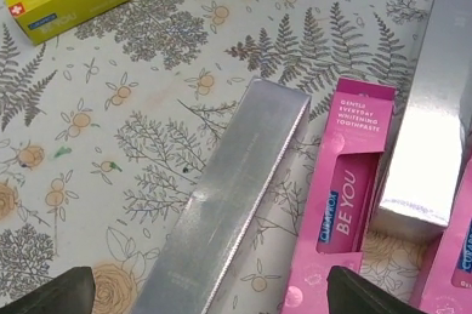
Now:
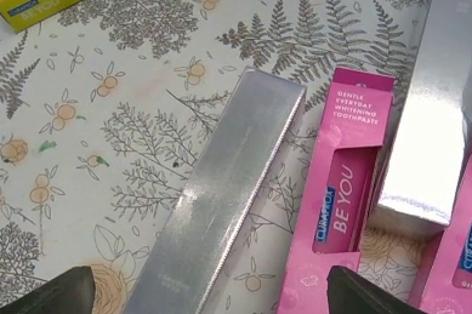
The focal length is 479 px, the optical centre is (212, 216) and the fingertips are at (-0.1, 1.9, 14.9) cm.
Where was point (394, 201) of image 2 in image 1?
[395, 204]
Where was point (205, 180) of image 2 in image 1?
[213, 184]
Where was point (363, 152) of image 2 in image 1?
[365, 157]
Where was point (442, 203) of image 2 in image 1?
[441, 206]
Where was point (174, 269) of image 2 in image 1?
[183, 267]
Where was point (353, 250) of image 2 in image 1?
[356, 251]
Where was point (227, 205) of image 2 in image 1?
[235, 207]
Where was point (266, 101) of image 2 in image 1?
[272, 108]
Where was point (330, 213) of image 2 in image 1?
[333, 216]
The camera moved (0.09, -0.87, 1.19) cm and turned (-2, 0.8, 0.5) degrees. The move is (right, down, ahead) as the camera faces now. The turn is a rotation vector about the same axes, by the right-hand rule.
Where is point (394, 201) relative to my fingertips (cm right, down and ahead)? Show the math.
Same point in image 1: (395, 204)
Lens distortion: small
With the camera's turn undone = (395, 204) rotated by (2, -0.8, -0.5) degrees = (387, 186)
Disparity in y = 186 − 201 = -15 px
Pixels from centre = 186 − 216 = -30 px
Depth = (focal length × move down − pixels from centre × move ahead) / disparity = (479 × (-0.87) − (-30) × 1.19) / (-15) = (-416.73 − (-35.7)) / (-15) = -381.03 / (-15) = 25.4 cm
Right of the camera = (x − centre x) × depth / focal length = (394 − 212) × 25.4 / 479 = 9.7 cm
Down from the camera = (y − centre y) × depth / focal length = (201 − 216) × 25.4 / 479 = -0.8 cm
From the fingertips = (right, down, depth) − fingertips = (9.7, -0.8, 25.4) − (-0.1, 1.9, 14.9) = (9.8, -2.7, 10.5) cm
Would closing now pinch that exact spot? no
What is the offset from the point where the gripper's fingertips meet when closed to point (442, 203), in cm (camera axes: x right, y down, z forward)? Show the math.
Same point in image 1: (441, 206)
Lens distortion: small, but the parallax is too slight for a reliable depth
Depth by eye ≈ 24.5 cm
Right of the camera = (x − centre x) × depth / focal length = (442 − 212) × 24.5 / 479 = 11.8 cm
Down from the camera = (y − centre y) × depth / focal length = (203 − 216) × 24.5 / 479 = -0.7 cm
From the fingertips = (right, down, depth) − fingertips = (11.8, -0.7, 24.5) − (-0.1, 1.9, 14.9) = (11.9, -2.6, 9.6) cm
Would closing now pinch that exact spot? no
